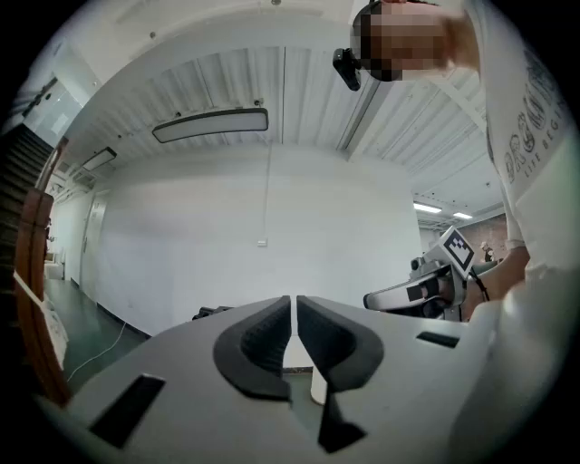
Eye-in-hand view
Checking: how far is the bare white wall at <227, 236> from my camera right now? Reply in plain English.
In this image, the depth of the bare white wall at <227, 236> is roughly 1.3 m.

Is the spot at pixel <265, 298> more remote from the camera than the spot at pixel <275, 150>? Write 1 for yes and 0 for no.
0

How much distance separates the camera from the spot at pixel <209, 266>? Reply in plain English.
Along the camera's viewing axis, the spot at pixel <209, 266> is 1.2 m out.

how far is it the bare white wall at <227, 236> to the spot at pixel <206, 192>
Reply in plain English.
As the crow flies, the bare white wall at <227, 236> to the spot at pixel <206, 192> is 0.6 m.

